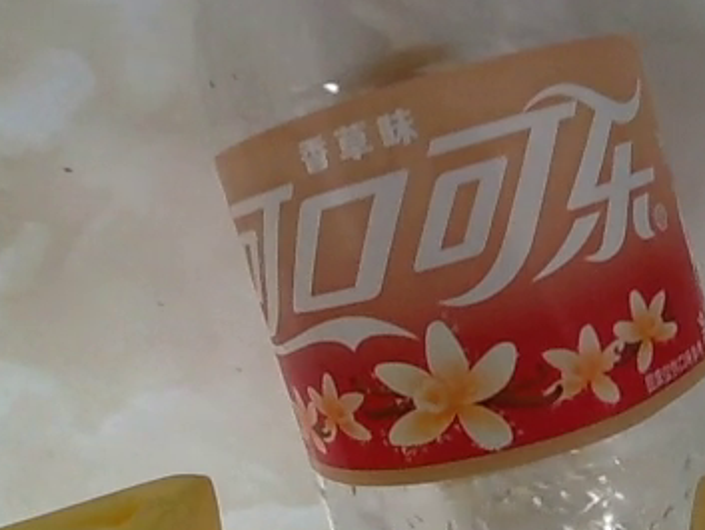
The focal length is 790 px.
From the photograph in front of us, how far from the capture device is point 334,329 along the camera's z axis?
91mm

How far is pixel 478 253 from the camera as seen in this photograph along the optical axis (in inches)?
3.38

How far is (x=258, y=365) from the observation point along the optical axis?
0.155 meters

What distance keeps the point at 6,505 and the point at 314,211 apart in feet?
0.362

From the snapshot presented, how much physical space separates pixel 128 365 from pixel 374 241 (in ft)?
0.284

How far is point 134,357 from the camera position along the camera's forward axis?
157 millimetres

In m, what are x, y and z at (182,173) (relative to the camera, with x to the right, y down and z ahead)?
(-0.032, -0.017, 0.152)

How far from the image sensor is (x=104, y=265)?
0.511 ft

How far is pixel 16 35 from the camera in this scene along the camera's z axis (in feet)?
0.501

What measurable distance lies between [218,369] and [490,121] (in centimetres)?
9.0

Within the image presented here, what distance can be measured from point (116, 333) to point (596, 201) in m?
0.102

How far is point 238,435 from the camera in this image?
157 mm

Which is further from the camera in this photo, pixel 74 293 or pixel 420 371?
pixel 74 293

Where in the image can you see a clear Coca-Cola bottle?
[462, 269]

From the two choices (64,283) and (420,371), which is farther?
(64,283)

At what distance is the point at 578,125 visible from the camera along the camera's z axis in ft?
0.286

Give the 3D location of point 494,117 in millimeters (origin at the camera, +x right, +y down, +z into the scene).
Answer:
(15, -16, 84)
